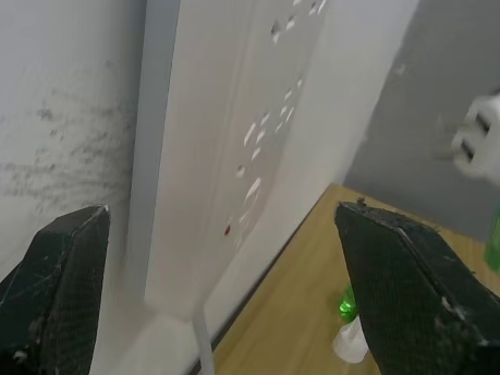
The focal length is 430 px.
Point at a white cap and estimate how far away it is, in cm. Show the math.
Pixel: (350, 346)
Endpoints: (344, 326), (354, 361)
Size in pixels = √((354 − 344)² + (361 − 326)²) = 36 px
Actual size ≈ 2.9 cm
Depth = focal length × actual size / size in pixels = 430 × 2.9 / 36 = 34.6 cm
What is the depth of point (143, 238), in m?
0.13
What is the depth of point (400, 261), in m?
0.07
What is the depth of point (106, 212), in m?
0.09
